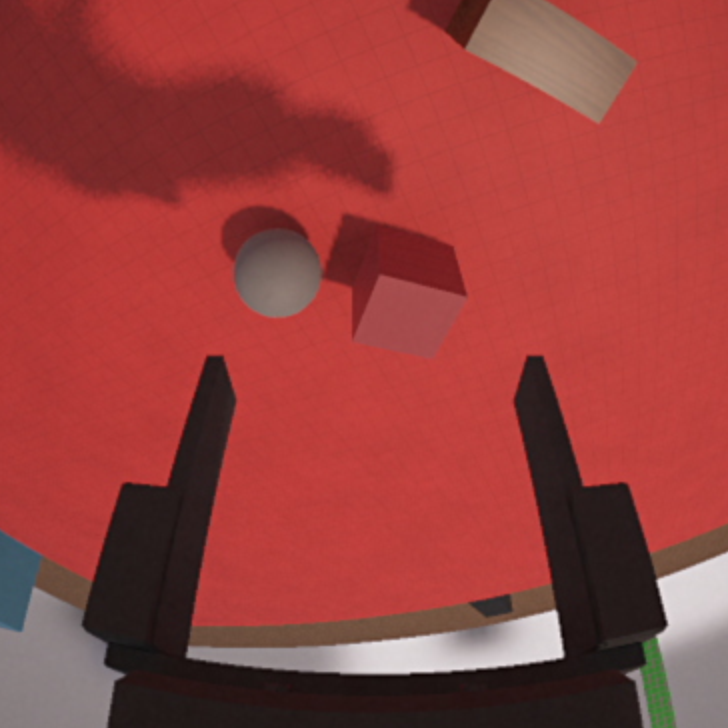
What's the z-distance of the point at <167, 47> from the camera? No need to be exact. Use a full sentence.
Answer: The point at <167, 47> lies at roughly 15 cm from the camera.
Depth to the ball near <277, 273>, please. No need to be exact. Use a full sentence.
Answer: Relative to the camera, the ball near <277, 273> sits at a depth of 19 cm.
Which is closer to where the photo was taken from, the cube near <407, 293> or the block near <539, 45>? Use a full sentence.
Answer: Looking at the cube near <407, 293> and the block near <539, 45>, what sits nearer the lens is the block.
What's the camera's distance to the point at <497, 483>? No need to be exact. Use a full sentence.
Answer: Relative to the camera, the point at <497, 483> sits at a depth of 40 cm.
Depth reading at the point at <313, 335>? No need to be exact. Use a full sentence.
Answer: In this image, the depth of the point at <313, 335> is roughly 27 cm.
